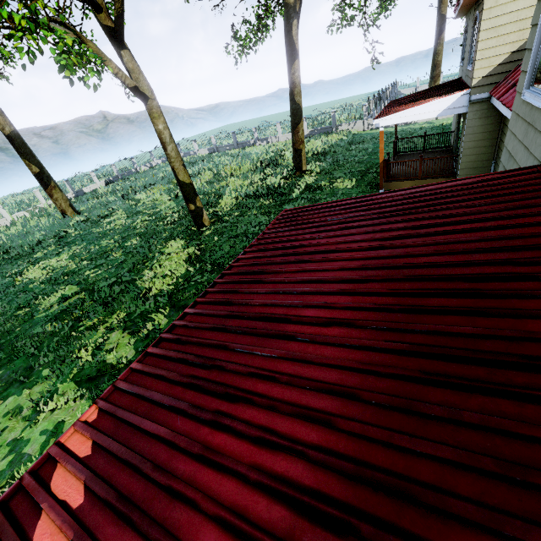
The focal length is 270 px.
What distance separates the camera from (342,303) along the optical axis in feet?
6.88

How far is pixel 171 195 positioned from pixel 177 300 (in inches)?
608

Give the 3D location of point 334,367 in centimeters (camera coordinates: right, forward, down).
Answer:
(39, 166, 59)

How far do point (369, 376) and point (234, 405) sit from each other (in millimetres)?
829

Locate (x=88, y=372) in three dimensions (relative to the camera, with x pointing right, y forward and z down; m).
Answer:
(-4.73, 7.02, 2.64)

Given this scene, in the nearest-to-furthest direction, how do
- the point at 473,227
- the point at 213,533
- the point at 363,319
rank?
the point at 213,533 < the point at 363,319 < the point at 473,227

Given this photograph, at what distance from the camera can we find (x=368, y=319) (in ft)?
6.19

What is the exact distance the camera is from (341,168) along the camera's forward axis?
17609 mm

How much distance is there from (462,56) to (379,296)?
18854 mm

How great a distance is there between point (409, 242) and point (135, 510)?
272 centimetres

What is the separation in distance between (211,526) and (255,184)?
57.7 ft

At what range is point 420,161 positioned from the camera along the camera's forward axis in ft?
38.3

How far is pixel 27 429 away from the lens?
594 cm

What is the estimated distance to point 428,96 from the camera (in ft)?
36.7

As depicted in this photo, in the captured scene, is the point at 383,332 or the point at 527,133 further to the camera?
the point at 527,133

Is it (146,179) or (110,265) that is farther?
(146,179)

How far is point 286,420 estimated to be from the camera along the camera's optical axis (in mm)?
1472

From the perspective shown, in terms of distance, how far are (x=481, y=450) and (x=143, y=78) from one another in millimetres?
14560

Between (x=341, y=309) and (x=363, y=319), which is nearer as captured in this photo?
(x=363, y=319)

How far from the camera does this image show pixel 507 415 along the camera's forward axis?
1156 mm

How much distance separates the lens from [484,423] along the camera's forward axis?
1.15 m

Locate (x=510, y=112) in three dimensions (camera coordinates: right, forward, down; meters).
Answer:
(6.01, 6.79, -3.98)

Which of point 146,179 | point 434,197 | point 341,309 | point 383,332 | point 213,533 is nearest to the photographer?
point 213,533
